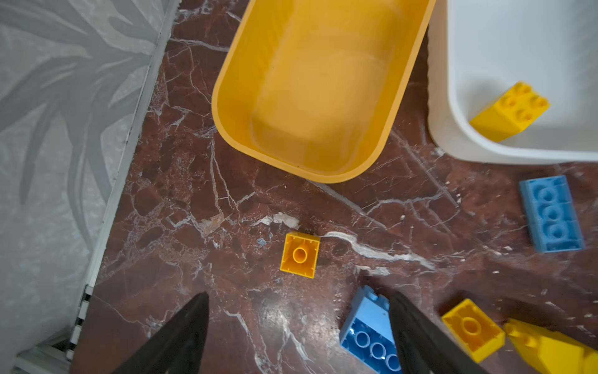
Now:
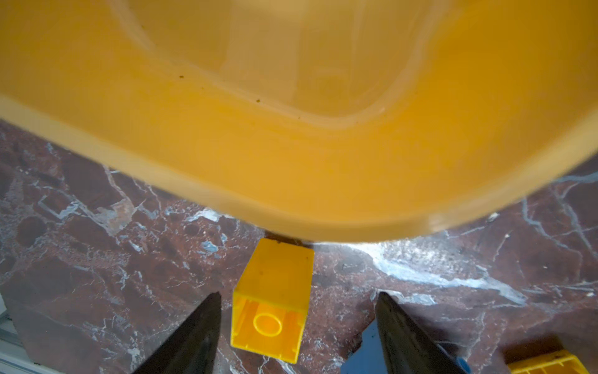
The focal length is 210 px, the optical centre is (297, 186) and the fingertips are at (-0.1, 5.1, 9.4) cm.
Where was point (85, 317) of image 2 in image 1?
[151, 311]
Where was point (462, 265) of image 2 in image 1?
[397, 245]
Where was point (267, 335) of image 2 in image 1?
[299, 262]
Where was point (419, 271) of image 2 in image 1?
[376, 251]
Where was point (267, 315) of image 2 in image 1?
[300, 248]
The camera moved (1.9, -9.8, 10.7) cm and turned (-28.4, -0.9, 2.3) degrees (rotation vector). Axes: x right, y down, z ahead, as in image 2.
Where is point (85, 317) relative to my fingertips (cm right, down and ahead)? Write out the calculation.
Same point in image 1: (151, 311)
Lens distortion: small
With the camera's turn undone = (151, 311) rotated by (28.4, 0.9, -2.3) degrees = (179, 199)
Disparity in y = 199 − 317 = -118 px
Pixels from centre = 199 − 186 = 13 px
Depth = (focal length × move down − pixels from centre × move ahead) / disparity = (210 × (-9.8) − 13 × 10.7) / (-118) = (-2058 − 139.1) / (-118) = -2197.1 / (-118) = 18.6 cm
Right of the camera ≈ -18.9 cm
Down from the camera ≈ 10.9 cm
From the fingertips = (right, down, depth) − fingertips = (-18.9, 10.9, 18.6) − (-0.1, 5.1, 9.4) = (-18.8, 5.8, 9.2) cm
Would closing now pinch that exact spot? no
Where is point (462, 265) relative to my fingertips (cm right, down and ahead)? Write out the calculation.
Same point in image 1: (397, 245)
Lens distortion: small
With the camera's turn undone = (397, 245) rotated by (28.4, 0.9, -2.3) degrees = (400, 135)
Disparity in y = 135 − 265 = -130 px
Pixels from centre = 135 − 186 = -51 px
Depth = (focal length × move down − pixels from centre × move ahead) / disparity = (210 × (-9.8) − (-51) × 10.7) / (-130) = (-2058 − (-545.7)) / (-130) = -1512.3 / (-130) = 11.6 cm
Right of the camera ≈ 9.2 cm
Down from the camera ≈ 4.1 cm
From the fingertips = (right, down, depth) − fingertips = (9.2, 4.1, 11.6) − (-0.1, 5.1, 9.4) = (9.3, -1.0, 2.2) cm
Would closing now pinch that exact spot? no
